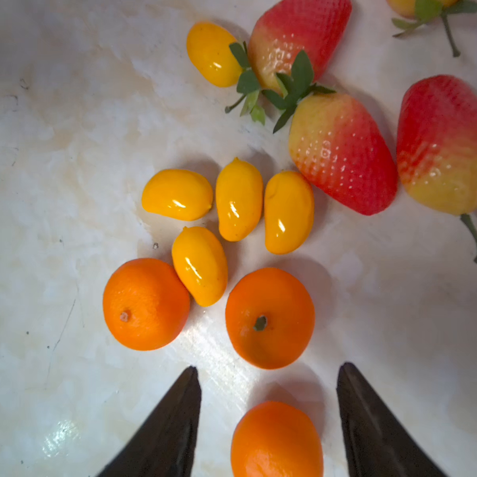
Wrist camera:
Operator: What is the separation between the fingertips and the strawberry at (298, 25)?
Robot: 14.3 cm.
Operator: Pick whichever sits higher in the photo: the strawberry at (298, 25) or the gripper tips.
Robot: The strawberry at (298, 25).
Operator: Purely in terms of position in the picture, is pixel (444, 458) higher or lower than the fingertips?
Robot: Lower.
